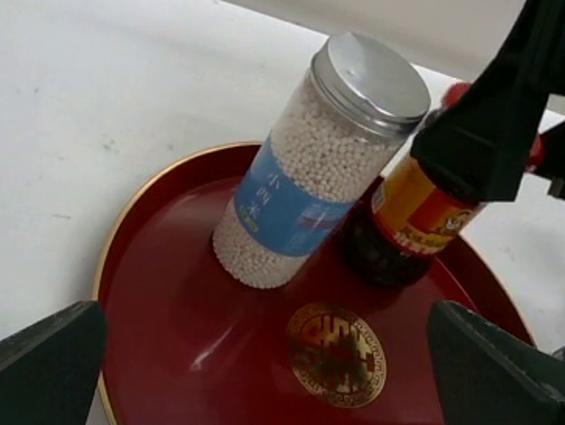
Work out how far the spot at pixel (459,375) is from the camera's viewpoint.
About 123mm.
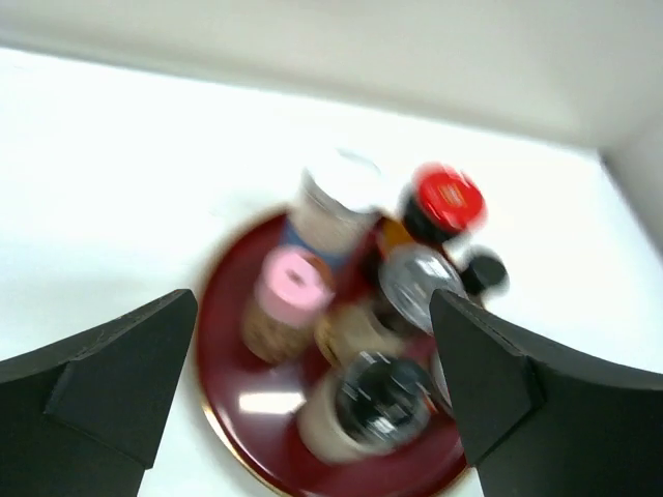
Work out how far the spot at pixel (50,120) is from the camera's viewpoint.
About 432mm.
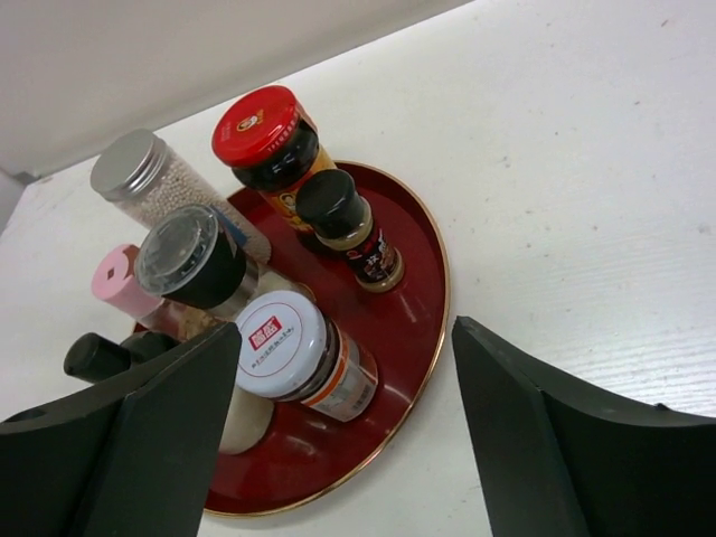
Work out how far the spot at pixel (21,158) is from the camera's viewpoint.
About 749mm.
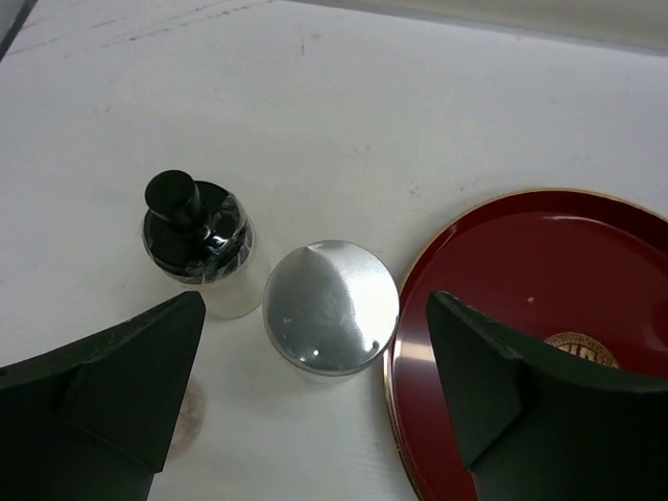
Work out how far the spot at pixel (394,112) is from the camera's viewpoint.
About 388mm.
